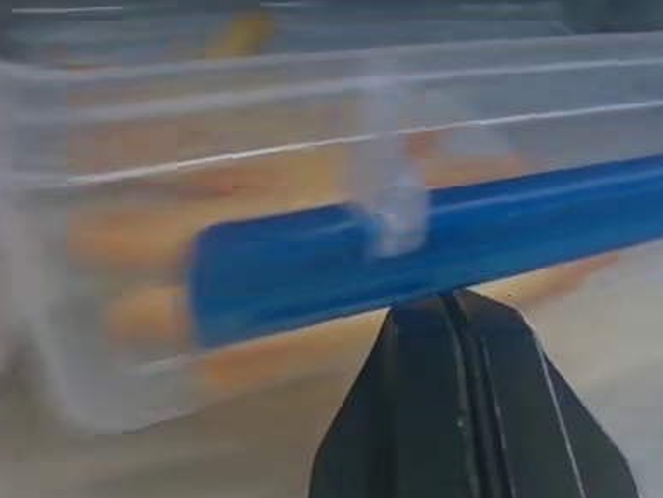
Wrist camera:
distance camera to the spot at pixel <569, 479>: 6cm
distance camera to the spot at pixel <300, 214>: 8cm
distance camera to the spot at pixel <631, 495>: 6cm
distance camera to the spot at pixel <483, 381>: 7cm
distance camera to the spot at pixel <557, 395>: 7cm
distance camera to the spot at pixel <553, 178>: 9cm
